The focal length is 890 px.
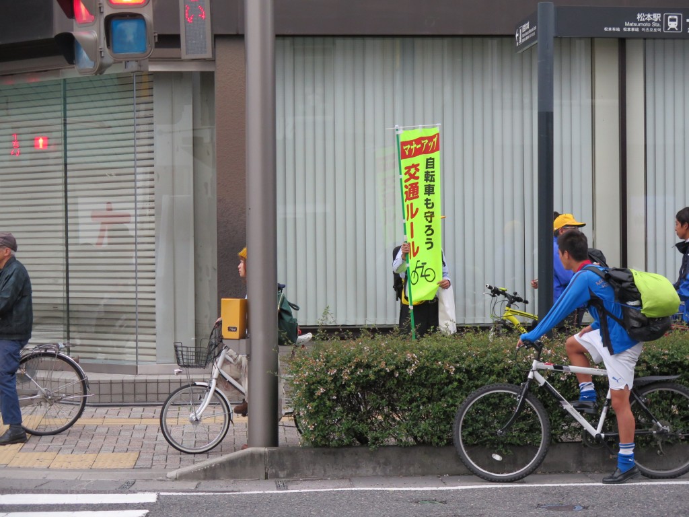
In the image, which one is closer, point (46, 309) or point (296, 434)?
point (296, 434)

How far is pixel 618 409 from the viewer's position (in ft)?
20.8

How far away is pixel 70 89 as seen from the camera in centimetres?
1119

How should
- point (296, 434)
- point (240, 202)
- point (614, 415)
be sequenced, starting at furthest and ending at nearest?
1. point (240, 202)
2. point (296, 434)
3. point (614, 415)

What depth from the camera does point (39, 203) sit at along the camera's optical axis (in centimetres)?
1140

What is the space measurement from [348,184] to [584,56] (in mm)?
3313

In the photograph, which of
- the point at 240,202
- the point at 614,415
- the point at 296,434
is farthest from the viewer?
the point at 240,202

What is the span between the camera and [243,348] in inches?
282

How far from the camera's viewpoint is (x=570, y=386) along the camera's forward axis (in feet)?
22.0

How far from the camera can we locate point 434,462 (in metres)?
6.75

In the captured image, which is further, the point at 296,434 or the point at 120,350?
the point at 120,350

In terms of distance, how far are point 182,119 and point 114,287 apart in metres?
2.24

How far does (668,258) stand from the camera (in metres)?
11.1

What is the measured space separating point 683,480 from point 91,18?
18.3ft

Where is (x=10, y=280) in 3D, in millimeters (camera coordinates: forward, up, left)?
(7961, -196, 2992)

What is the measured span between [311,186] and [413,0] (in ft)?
8.23

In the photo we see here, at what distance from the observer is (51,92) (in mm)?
11305

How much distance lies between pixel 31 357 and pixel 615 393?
5.20 meters

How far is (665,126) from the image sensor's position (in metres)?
11.0

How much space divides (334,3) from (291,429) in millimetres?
5091

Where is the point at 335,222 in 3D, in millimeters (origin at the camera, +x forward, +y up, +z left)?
(10883, 441, 111)

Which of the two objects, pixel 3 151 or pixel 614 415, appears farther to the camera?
pixel 3 151

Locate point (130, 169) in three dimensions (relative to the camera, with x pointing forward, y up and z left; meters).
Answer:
(10.93, 1.10, 2.64)
